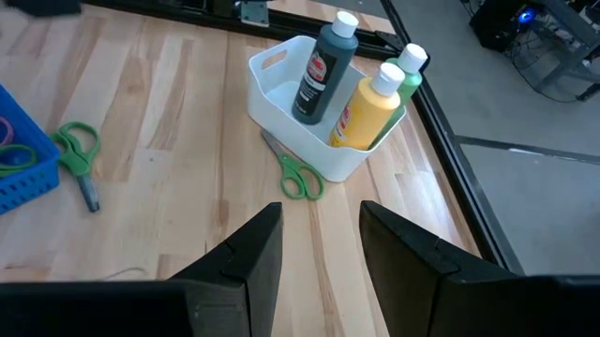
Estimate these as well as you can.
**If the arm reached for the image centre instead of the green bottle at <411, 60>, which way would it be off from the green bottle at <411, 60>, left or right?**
left

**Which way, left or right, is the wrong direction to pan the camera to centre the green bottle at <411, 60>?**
left

